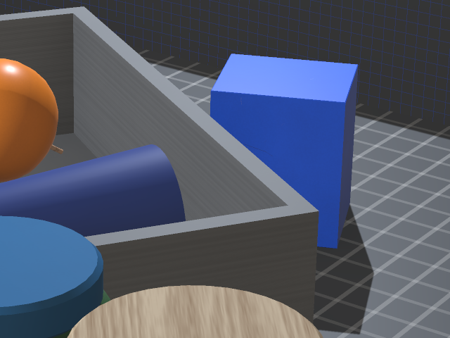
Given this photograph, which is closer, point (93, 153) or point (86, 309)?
point (86, 309)

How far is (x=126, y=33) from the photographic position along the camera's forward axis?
52.17 inches

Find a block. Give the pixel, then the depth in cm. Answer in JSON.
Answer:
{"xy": [295, 127], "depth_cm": 86.9}

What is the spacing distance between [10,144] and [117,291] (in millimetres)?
167

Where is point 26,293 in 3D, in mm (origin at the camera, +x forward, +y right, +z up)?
(586, -66, -41)

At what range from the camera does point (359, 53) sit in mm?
1214

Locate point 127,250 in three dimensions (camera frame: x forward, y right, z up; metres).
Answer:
(0.718, -0.040, -0.033)

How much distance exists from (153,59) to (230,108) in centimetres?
28.3

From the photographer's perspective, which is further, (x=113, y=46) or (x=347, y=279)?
(x=113, y=46)

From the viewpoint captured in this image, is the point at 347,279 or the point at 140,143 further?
the point at 140,143

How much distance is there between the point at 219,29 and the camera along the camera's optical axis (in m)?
1.275

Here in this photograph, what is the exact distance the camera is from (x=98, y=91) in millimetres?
966

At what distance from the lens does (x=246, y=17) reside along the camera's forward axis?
125.8 centimetres

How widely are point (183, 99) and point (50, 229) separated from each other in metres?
0.245

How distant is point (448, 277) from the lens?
86.4cm

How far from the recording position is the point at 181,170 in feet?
2.837

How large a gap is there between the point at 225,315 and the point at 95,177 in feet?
0.853

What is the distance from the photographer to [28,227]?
0.634 m
